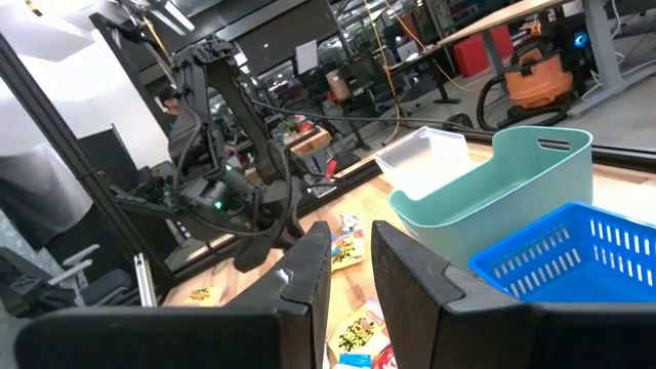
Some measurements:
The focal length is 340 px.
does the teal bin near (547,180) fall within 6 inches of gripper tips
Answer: No
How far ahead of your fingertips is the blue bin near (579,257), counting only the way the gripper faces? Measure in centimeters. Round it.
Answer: 15 centimeters
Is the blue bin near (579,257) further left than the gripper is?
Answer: No
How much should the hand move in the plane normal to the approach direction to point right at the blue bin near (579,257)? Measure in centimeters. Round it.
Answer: 21 centimeters right / 11 centimeters down
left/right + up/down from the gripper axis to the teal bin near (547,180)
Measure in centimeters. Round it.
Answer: 20 centimeters right / 5 centimeters down
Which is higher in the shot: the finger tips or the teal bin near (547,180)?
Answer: The teal bin near (547,180)
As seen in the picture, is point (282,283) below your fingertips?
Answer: Yes
